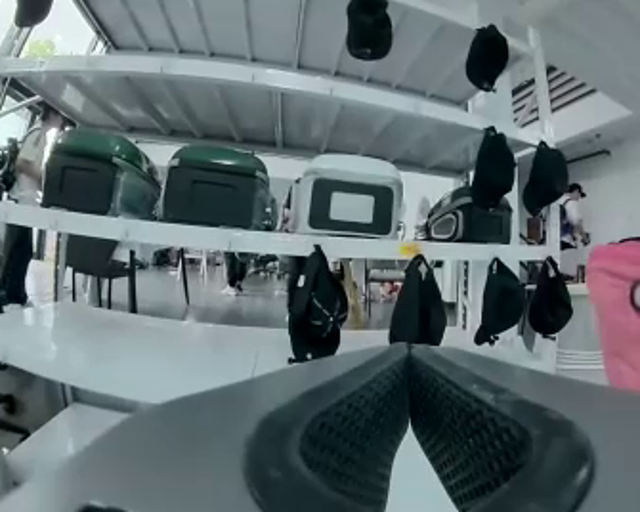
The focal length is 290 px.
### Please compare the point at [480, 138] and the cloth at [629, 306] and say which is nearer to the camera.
the cloth at [629, 306]

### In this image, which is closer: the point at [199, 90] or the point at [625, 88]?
the point at [199, 90]

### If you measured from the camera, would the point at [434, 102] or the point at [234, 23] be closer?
the point at [234, 23]

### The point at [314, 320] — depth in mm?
664 mm

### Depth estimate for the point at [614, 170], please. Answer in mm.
2590 mm

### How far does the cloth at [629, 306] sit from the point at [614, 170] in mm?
4679 mm

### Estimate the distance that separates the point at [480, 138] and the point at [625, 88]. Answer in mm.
2778 mm

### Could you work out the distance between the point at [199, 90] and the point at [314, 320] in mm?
755 mm

